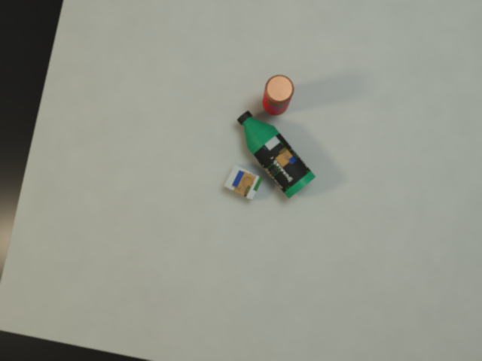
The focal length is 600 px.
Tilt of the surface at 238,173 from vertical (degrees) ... 90 deg
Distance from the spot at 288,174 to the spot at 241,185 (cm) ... 9.8 centimeters
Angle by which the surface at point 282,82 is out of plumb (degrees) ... 89 deg
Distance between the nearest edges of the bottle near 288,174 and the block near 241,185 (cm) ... 1.3 centimeters
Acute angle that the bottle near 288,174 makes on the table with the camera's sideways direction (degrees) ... 51 deg
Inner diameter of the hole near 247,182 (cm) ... 2.4 centimeters
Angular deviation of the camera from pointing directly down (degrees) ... 4 deg
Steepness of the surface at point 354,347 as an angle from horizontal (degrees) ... 0 deg
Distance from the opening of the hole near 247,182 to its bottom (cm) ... 0.7 centimeters
